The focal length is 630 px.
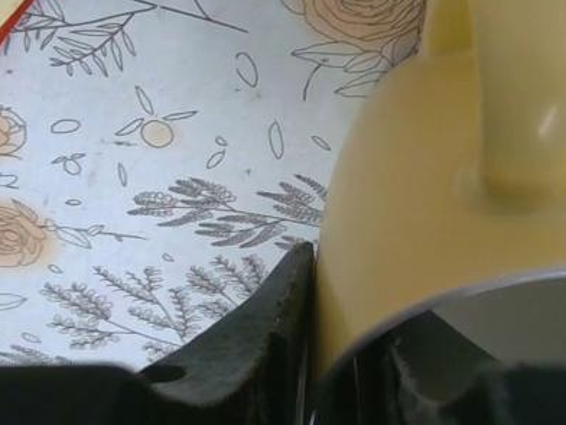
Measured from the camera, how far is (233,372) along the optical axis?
0.076 m

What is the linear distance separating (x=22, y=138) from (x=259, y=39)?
2.93 inches

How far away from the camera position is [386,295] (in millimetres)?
92

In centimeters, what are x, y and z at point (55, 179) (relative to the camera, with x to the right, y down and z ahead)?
(-6.8, -1.0, 19.4)

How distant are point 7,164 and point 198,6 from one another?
0.249ft

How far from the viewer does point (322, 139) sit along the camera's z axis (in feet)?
0.619

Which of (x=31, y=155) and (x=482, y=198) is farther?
(x=31, y=155)

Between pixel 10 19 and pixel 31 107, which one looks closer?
pixel 10 19

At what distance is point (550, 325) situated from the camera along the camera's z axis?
15.1cm

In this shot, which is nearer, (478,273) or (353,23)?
(478,273)

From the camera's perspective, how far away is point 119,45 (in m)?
0.167

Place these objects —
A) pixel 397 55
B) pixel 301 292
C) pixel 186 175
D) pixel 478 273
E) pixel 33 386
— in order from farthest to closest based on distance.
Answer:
1. pixel 186 175
2. pixel 397 55
3. pixel 301 292
4. pixel 478 273
5. pixel 33 386

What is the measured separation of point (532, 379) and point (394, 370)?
0.044 m

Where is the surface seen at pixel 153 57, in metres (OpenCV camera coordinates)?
(-0.035, -0.042, 0.170)

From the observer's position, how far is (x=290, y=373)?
0.302ft

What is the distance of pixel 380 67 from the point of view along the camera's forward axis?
0.174m

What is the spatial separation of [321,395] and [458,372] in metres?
0.034

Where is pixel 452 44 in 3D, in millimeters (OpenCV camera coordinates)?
(39, -39, 138)

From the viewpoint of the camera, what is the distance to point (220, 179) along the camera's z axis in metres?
0.196

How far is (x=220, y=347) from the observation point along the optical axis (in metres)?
0.086

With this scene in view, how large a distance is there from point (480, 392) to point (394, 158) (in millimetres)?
81

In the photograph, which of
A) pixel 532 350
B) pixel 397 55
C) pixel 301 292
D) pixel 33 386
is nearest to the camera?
pixel 33 386
